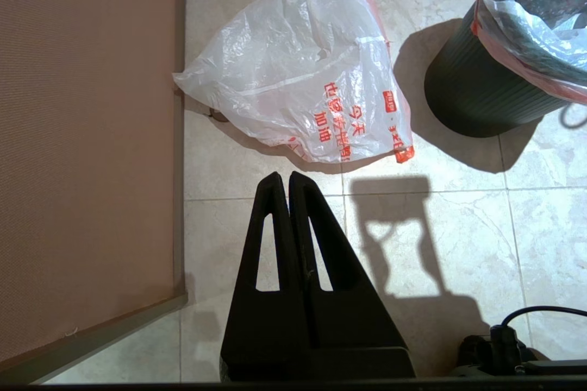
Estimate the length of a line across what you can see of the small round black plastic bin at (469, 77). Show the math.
True size ≈ 18.4 cm
Opposite edges: (441, 48), (517, 126)
Size in the image = √((517 − 441)² + (126 − 48)²) = 109 px
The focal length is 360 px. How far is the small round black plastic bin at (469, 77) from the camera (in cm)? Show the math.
Depth = focal length × true size ÷ size in the image = 360 × 18.4 ÷ 109 = 60.8 cm
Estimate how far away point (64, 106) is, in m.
0.335
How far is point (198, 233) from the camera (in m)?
0.666
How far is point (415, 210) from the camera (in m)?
0.659
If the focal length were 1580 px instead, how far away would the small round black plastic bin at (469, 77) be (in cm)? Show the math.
Depth = focal length × true size ÷ size in the image = 1580 × 18.4 ÷ 109 = 266.7 cm
